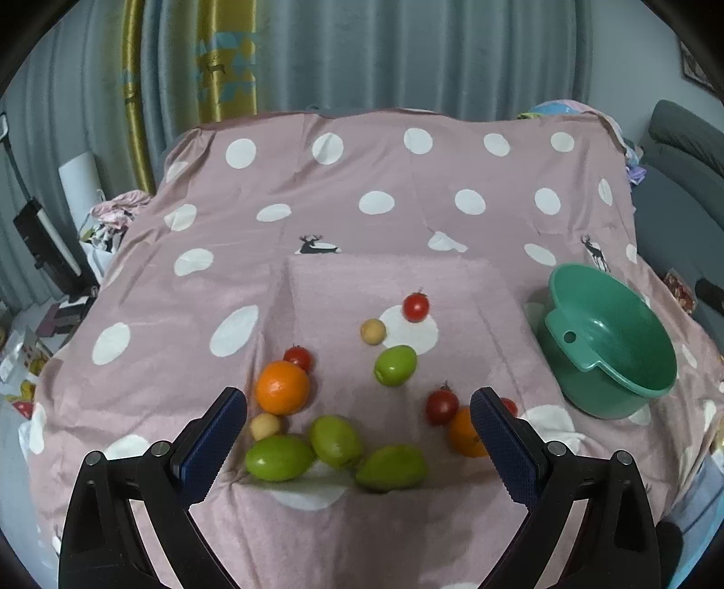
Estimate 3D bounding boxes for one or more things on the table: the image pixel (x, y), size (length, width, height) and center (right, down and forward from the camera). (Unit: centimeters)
1. green mango: [275, 458]; [4.8, 3.0, 3.6]; [-5.8, 12.3, 17.2] cm
2. orange fruit: [283, 388]; [3.9, 3.9, 3.9]; [-6.4, 8.2, 21.5] cm
3. green mango: [395, 365]; [3.9, 2.7, 2.8]; [3.2, 6.8, 24.5] cm
4. small tan round fruit: [373, 331]; [2.3, 2.2, 1.8]; [1.1, 4.1, 28.1] cm
5. red cherry tomato: [416, 307]; [2.8, 2.3, 2.0]; [6.0, 1.6, 31.0] cm

